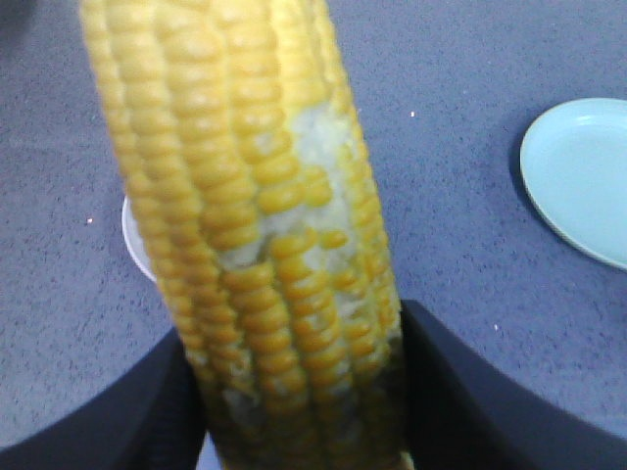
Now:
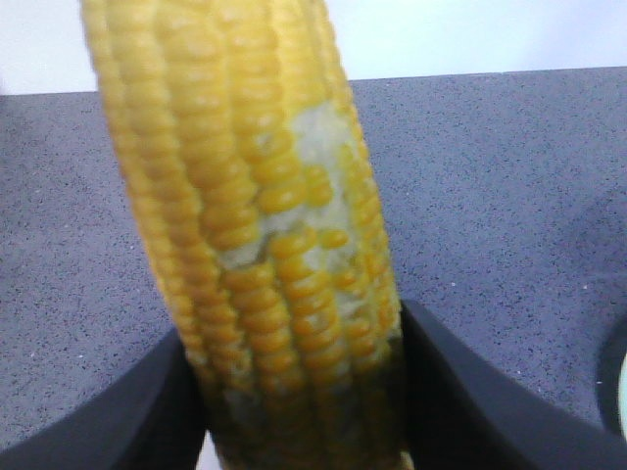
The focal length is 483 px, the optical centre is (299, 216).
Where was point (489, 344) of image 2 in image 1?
[430, 132]
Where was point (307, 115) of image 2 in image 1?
moved
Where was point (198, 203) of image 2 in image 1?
moved
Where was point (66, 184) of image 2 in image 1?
hidden
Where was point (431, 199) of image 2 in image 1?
[392, 45]
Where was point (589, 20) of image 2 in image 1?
out of view
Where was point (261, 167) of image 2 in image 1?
moved
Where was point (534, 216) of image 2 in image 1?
[472, 55]
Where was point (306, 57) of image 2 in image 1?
moved
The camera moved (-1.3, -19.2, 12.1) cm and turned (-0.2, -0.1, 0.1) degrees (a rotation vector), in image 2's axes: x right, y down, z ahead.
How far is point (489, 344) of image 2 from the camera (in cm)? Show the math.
In image 1: (430, 132)
Lens distortion: small
Corrected for the turn = (430, 132) rotated by (0.2, 0.1, -0.1) degrees = (431, 130)
Parallax in y = 130 − 344 = -214 px
Pixels from centre = 130 − 216 = -86 px
Depth = (focal length × move down − pixels from centre × move ahead) / parallax = (483 × (-19.2) − (-86) × 12.1) / (-214) = (-9273.6 − (-1040.6)) / (-214) = -8233 / (-214) = 38.5 cm
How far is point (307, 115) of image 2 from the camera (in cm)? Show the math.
In image 1: it moved, so can't triangulate
Depth ≈ 7.8 cm
